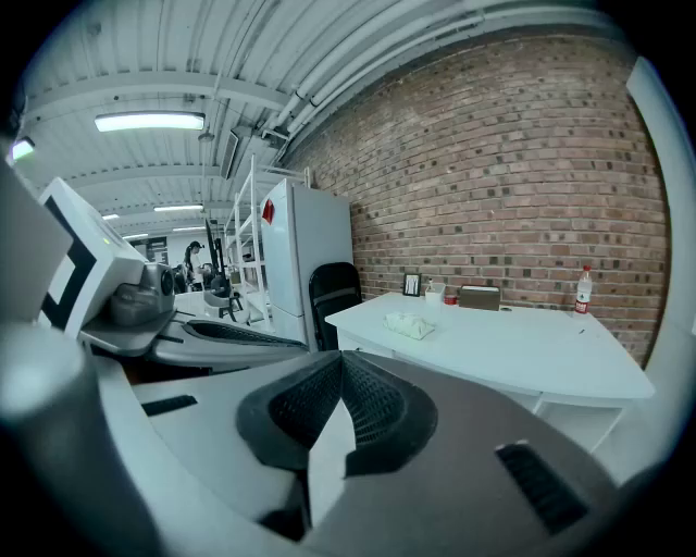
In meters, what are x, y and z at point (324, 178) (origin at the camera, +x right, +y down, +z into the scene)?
(-0.221, -0.957, 1.518)

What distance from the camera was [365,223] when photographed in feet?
4.100

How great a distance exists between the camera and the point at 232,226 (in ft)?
10.059

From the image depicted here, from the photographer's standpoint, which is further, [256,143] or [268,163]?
[268,163]

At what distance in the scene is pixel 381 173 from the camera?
3.526 ft

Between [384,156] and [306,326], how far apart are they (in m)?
1.308

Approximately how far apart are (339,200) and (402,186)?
464 mm

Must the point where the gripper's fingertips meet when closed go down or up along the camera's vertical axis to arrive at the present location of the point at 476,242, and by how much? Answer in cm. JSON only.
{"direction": "up", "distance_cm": 22.2}

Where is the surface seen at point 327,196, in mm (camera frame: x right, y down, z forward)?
(-132, -546, 1093)

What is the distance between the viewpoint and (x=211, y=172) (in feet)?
7.165

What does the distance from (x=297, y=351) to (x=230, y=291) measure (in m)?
3.217

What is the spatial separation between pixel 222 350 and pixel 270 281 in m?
1.267

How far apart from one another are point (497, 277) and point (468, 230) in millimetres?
299

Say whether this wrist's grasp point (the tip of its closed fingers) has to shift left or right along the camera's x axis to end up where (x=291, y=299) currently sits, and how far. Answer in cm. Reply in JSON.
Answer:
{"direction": "left", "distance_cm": 33.6}

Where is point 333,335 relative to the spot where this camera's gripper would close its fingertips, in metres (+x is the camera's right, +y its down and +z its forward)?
(-0.076, 0.336, 0.885)

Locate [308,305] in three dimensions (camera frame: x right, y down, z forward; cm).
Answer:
(-23.8, 19.6, 99.7)

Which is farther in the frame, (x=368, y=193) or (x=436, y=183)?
(x=368, y=193)

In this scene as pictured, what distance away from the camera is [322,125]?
1.426 meters

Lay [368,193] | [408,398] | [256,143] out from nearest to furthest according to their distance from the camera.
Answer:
[408,398] < [368,193] < [256,143]

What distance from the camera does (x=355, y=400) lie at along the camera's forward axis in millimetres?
85

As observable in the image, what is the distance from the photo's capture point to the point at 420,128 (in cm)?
80.1

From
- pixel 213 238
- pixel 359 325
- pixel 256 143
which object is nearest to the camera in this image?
pixel 359 325

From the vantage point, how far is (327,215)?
1.102 meters

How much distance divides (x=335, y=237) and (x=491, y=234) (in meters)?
0.955

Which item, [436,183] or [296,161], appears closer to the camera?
[436,183]

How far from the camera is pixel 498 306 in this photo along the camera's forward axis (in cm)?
59.6

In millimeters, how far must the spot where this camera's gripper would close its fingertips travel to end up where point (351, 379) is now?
23
